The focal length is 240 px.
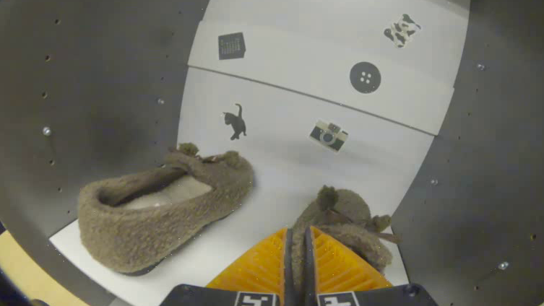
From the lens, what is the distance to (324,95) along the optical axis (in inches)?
10.54

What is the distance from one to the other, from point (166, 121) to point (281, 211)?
0.21 m

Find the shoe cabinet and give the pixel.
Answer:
[63,63]

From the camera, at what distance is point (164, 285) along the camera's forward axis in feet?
0.52

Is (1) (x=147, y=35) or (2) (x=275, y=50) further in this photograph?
(2) (x=275, y=50)

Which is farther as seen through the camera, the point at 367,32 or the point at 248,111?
the point at 248,111

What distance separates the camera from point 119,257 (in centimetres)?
12.4

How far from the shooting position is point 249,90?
28.6cm

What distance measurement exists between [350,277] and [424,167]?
0.23 m

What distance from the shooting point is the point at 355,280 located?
3.34 inches

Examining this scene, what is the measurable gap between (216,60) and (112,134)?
0.17 metres

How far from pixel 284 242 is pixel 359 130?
19.5 centimetres

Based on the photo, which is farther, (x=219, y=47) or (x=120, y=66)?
(x=219, y=47)

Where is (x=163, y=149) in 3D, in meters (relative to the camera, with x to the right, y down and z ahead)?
(-0.156, -0.005, 0.317)

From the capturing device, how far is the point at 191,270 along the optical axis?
184mm

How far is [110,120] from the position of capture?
198mm

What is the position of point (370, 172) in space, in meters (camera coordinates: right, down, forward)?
(0.127, 0.030, 0.285)

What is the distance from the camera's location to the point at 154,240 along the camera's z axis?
5.75 inches
